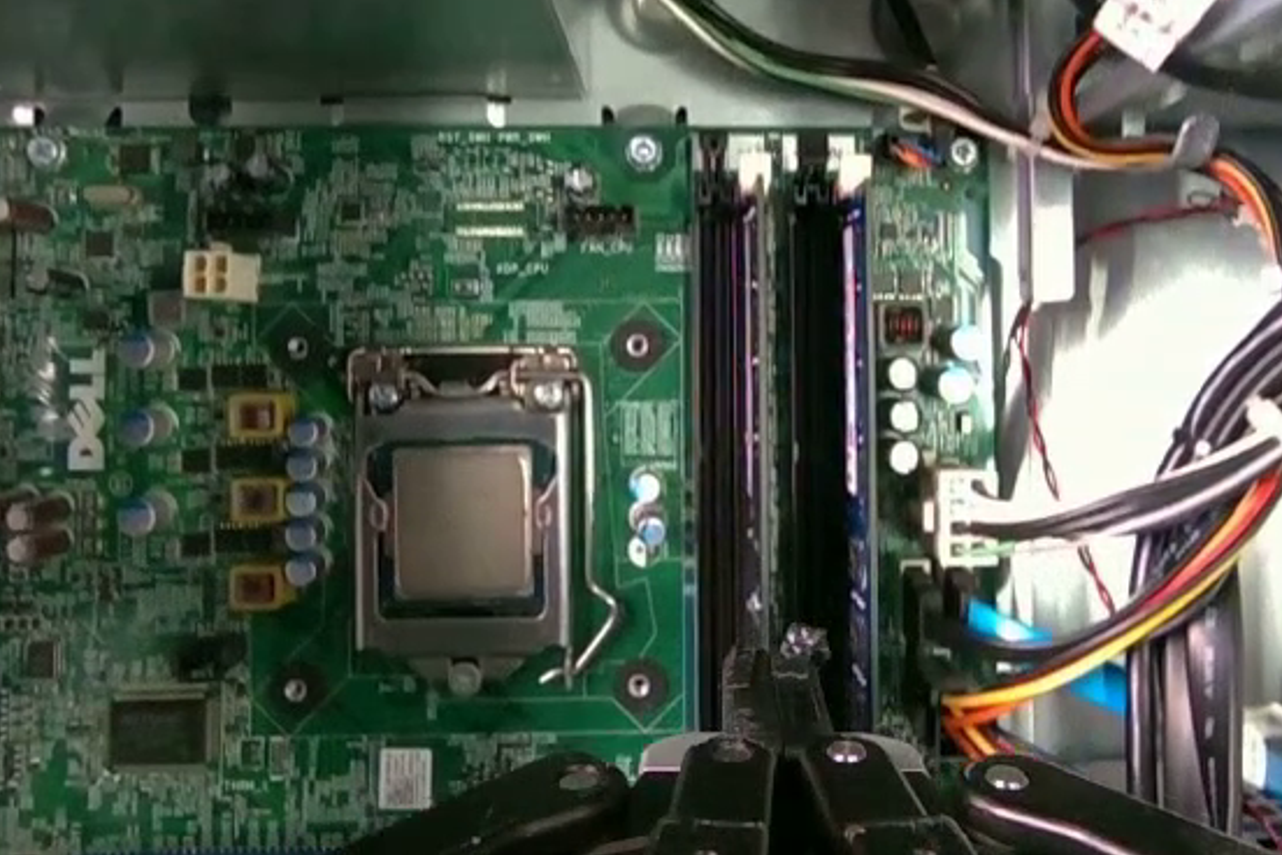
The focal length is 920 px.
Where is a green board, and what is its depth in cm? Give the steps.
Location: (395, 235)
Edges: (73, 499), (681, 499)
Apparent span = 681 − 73 = 608 px
True span ≈ 13.4 cm
Depth = focal length × true span / apparent span = 920 × 13.4 / 608 = 20.3 cm
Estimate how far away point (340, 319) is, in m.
0.204
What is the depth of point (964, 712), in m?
0.176
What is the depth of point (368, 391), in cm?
20.2
